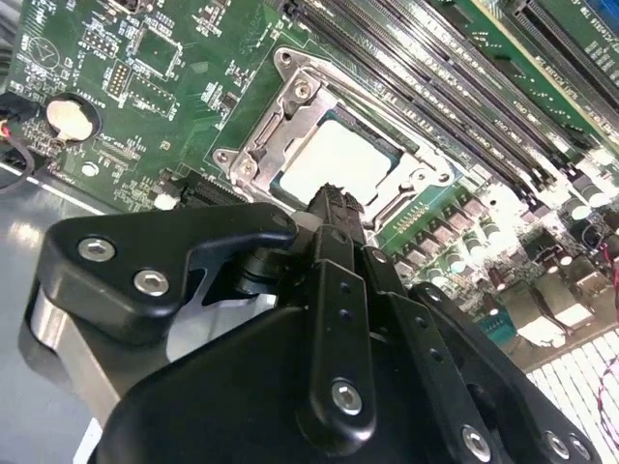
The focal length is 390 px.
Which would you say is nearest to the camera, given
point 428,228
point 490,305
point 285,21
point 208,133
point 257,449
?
point 257,449

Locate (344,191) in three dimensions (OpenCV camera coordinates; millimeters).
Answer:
(18, -19, 187)

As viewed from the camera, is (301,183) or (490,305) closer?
(301,183)

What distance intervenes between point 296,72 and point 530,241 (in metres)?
0.156

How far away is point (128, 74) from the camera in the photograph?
0.165 meters

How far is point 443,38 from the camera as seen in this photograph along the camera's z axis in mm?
148

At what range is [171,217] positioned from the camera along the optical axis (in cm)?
8.9

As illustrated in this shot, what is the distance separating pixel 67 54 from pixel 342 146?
0.124 m

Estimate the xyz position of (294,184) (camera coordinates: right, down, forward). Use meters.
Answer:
(-0.006, -0.022, 0.186)

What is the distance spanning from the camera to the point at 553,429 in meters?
0.081

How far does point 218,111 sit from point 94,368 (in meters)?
0.134

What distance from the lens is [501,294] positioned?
235 mm

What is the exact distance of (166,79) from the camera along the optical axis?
0.544 feet

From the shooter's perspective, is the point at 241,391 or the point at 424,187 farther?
the point at 424,187

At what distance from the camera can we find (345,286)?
0.093 meters

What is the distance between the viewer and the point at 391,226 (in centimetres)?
20.8

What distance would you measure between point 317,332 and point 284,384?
0.012 metres

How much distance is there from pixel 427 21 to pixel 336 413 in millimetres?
144

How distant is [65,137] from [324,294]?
0.524ft

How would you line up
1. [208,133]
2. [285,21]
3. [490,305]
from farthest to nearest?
[490,305] > [208,133] > [285,21]

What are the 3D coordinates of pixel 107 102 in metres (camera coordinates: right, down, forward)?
(-0.091, -0.058, 0.173)

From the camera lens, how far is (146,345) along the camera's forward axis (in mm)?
70
